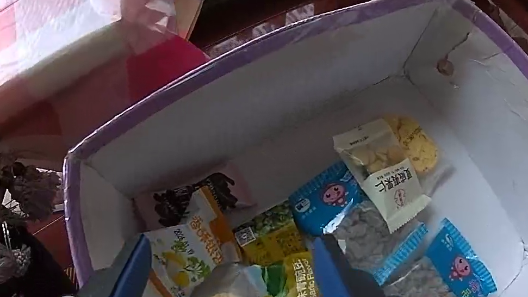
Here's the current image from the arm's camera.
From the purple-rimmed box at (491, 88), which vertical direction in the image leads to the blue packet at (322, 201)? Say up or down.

down

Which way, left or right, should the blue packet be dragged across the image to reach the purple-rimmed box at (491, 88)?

right

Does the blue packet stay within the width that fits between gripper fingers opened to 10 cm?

yes

